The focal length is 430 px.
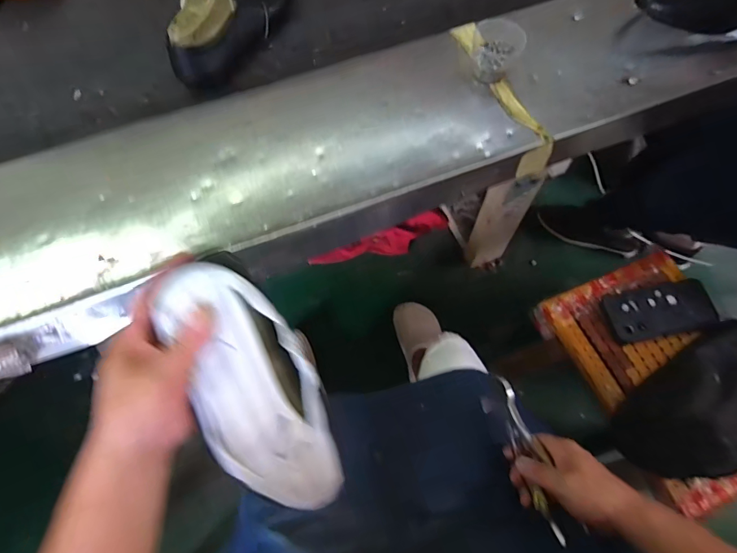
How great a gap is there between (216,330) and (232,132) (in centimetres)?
32.3

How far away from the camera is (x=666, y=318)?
26.97 inches

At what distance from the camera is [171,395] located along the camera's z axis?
0.315m

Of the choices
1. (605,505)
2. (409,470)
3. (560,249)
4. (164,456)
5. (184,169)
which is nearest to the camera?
(164,456)

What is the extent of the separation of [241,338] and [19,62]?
64.9 cm

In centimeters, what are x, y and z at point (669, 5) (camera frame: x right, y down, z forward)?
(40.2, -36.1, 58.5)

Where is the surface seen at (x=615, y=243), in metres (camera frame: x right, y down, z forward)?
(0.695, -0.091, 1.217)

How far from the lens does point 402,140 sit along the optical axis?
542 mm

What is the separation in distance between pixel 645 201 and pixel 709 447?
0.682 metres

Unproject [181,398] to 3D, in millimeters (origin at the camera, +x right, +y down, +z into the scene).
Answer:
(-143, 93, 327)

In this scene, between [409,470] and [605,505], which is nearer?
[605,505]

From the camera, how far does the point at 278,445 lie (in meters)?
0.372

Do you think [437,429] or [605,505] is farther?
[437,429]

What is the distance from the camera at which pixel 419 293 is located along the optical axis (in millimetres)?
1269

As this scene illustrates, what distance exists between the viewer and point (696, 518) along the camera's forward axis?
0.569 meters

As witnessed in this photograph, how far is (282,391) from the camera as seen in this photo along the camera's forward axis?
1.171 feet

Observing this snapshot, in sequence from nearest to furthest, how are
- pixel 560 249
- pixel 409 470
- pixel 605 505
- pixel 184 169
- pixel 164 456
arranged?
1. pixel 164 456
2. pixel 605 505
3. pixel 184 169
4. pixel 409 470
5. pixel 560 249

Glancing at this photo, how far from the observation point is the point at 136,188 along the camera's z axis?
516 millimetres

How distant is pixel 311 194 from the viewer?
51.7 cm

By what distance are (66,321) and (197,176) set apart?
21.5cm

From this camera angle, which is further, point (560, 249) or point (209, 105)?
point (560, 249)

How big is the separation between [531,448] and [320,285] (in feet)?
2.726

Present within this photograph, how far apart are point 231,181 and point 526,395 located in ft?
3.105
